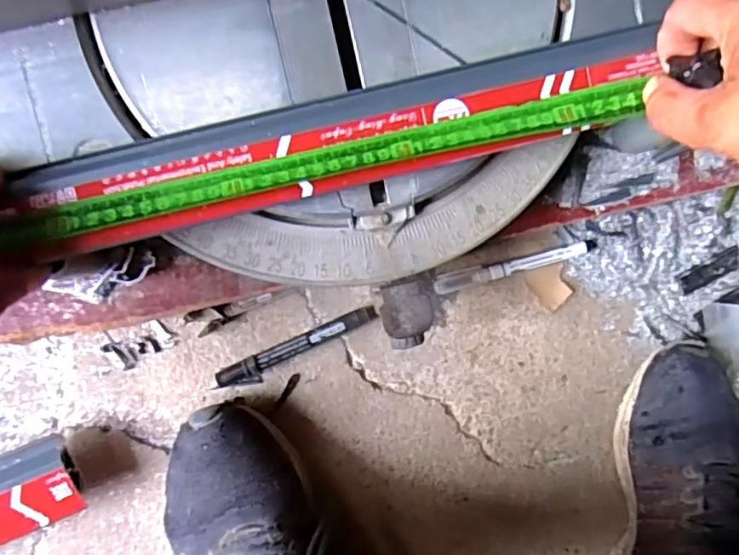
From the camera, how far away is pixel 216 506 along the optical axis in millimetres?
449

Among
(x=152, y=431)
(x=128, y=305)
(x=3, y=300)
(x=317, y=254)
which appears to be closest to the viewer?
(x=3, y=300)

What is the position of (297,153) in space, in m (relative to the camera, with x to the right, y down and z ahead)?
(-0.042, -0.072, 0.354)

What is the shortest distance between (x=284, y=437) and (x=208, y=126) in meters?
0.253

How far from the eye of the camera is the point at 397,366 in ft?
1.663

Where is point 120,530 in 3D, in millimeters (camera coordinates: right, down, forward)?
(-199, 202, 487)

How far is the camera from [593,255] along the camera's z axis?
51.5 centimetres

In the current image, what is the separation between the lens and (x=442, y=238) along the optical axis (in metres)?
0.406

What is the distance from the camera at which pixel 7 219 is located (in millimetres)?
342

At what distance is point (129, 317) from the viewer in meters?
0.442

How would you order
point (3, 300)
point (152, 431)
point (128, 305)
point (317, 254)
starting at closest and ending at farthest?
point (3, 300)
point (317, 254)
point (128, 305)
point (152, 431)

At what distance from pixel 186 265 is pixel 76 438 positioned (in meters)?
0.167

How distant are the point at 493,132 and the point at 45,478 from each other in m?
0.387

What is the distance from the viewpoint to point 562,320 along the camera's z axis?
1.707ft

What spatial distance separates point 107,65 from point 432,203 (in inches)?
8.50

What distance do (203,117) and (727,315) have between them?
1.433ft

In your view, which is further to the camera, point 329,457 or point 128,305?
point 329,457

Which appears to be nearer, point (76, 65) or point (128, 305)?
point (76, 65)

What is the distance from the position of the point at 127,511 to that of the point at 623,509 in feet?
1.378

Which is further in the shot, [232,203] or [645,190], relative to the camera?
[645,190]

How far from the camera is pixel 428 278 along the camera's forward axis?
0.498m

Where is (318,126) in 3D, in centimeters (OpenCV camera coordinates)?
(-2.9, -8.8, 35.5)

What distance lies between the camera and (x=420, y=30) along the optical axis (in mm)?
375
